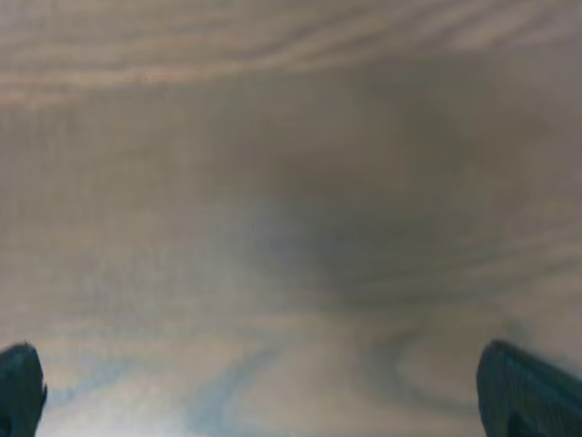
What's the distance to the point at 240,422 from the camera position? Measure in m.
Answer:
0.234
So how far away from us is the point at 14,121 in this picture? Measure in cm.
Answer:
29.2
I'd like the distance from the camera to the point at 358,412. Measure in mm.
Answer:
237
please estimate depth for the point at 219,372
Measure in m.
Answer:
0.242
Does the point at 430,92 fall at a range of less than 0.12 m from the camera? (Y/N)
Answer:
N
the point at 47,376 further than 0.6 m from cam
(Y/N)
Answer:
N
